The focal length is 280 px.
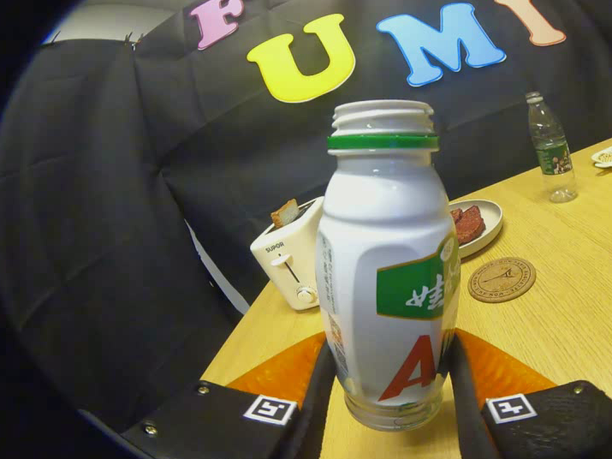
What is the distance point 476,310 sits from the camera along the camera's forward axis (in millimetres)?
258

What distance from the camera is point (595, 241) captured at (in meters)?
0.210

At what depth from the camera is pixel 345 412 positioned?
0.211 m

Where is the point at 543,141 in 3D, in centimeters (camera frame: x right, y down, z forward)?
(39.0, -17.6, 31.6)

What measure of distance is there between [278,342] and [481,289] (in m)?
0.310

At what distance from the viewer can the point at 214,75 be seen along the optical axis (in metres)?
0.777

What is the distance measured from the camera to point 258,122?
31.28 inches

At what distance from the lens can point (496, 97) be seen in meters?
0.560

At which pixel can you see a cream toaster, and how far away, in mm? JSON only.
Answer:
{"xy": [289, 254], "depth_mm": 421}

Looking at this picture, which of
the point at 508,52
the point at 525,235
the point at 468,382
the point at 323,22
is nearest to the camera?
the point at 468,382

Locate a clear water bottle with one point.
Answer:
(551, 149)

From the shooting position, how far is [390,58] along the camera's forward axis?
2.033 ft

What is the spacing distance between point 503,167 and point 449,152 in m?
0.178

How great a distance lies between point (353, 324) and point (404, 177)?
6.1cm

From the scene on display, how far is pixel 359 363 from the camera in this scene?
100 mm

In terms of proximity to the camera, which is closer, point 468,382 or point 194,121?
point 468,382

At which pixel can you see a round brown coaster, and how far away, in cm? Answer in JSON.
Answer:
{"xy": [502, 278], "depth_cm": 27.6}

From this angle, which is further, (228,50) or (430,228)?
(228,50)

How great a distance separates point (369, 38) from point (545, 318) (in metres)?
0.872

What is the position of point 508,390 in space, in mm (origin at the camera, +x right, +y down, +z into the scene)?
(64, 70, 62)
